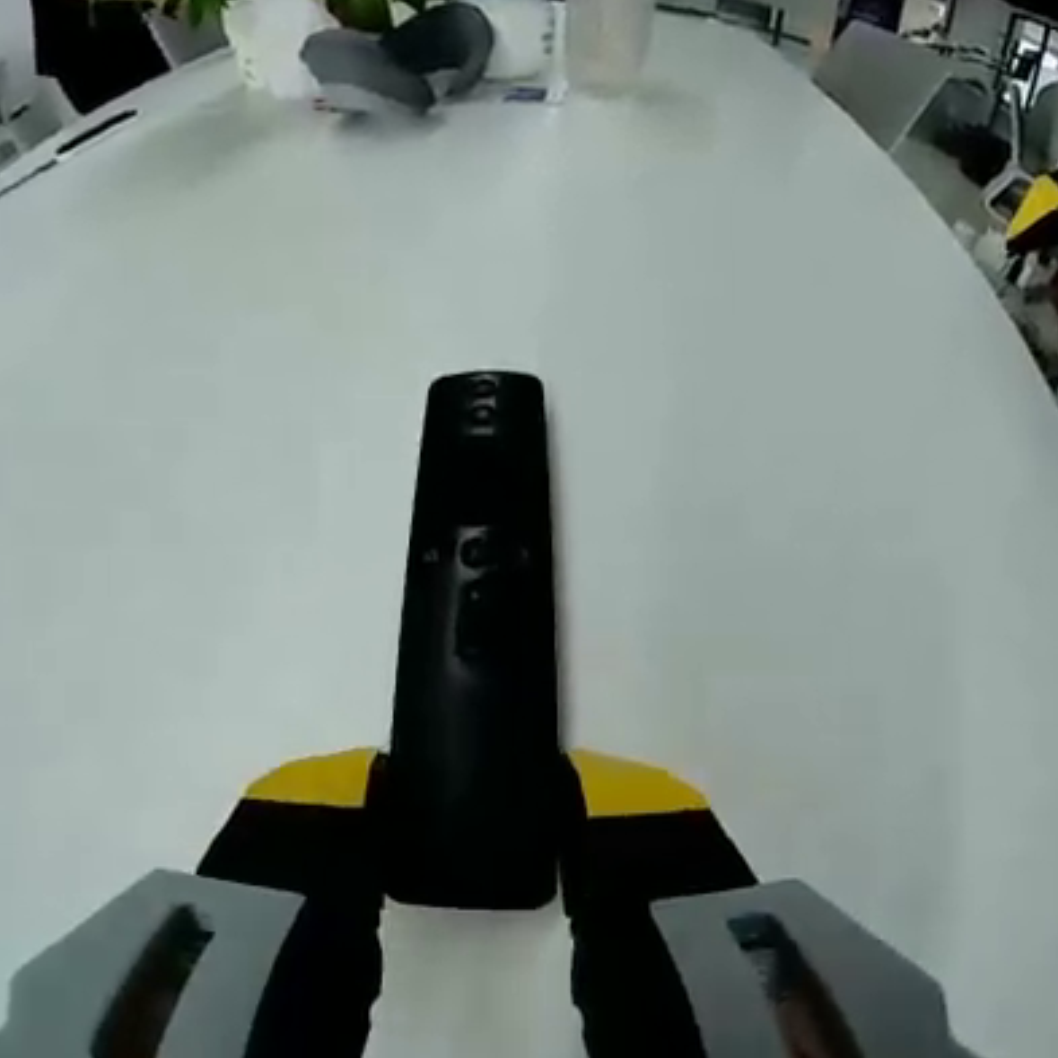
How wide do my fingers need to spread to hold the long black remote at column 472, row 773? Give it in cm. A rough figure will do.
3 centimetres or so.
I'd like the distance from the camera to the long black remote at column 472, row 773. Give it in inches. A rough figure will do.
About 4 inches.
